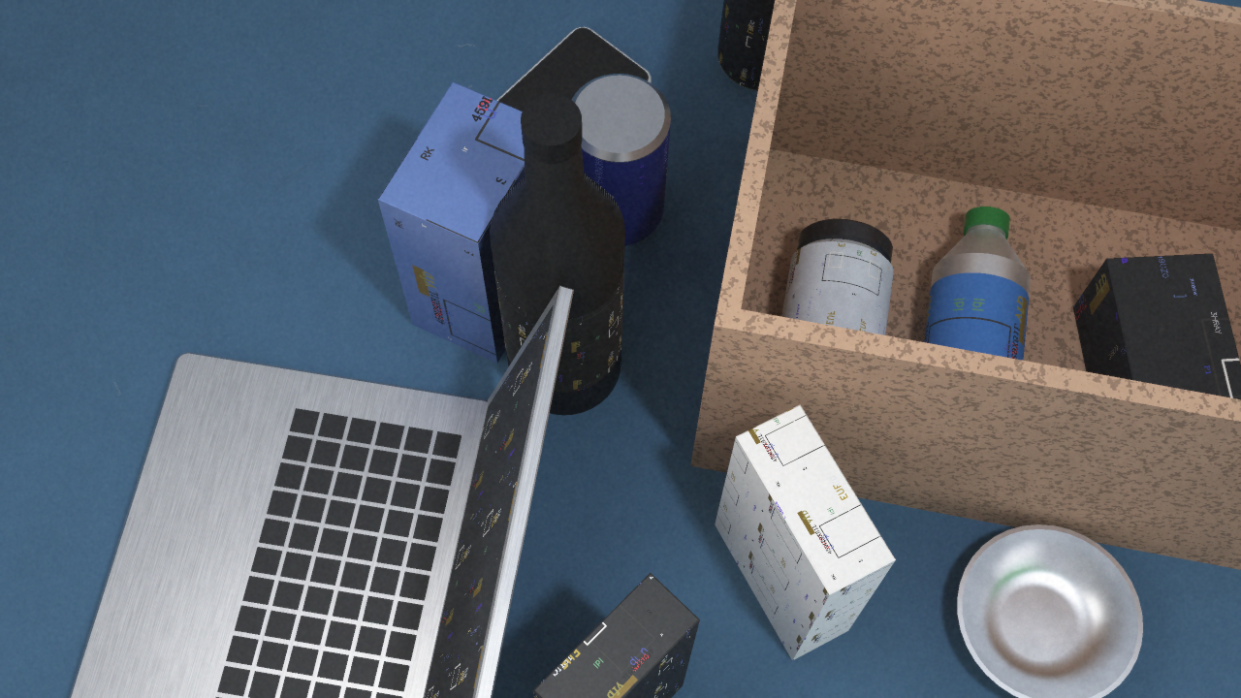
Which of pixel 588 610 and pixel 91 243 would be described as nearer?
pixel 588 610

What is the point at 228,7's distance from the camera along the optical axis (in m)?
1.111

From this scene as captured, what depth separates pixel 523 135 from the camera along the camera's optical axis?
72.4 cm

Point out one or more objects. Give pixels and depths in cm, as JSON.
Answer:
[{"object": "can", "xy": [627, 146], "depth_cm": 92.4}]

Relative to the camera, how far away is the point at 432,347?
1.000 m

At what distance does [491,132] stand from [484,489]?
0.690 feet

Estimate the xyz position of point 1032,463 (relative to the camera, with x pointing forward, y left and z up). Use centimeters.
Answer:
(85.2, -23.8, -6.6)

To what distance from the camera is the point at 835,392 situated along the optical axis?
81.4 cm

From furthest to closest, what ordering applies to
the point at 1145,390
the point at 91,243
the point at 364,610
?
the point at 91,243 > the point at 364,610 > the point at 1145,390

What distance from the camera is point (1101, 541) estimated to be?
94.7cm

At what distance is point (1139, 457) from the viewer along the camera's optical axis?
81.4cm

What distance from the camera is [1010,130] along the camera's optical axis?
0.985 m

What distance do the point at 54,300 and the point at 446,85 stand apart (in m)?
0.314

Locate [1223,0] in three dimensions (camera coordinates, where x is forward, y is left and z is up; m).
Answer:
(1.125, -0.459, 0.266)

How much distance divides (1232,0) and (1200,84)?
26.9 centimetres

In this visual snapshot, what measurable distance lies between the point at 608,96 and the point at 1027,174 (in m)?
0.307

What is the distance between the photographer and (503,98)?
3.516 ft

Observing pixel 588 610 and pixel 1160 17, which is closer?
pixel 1160 17
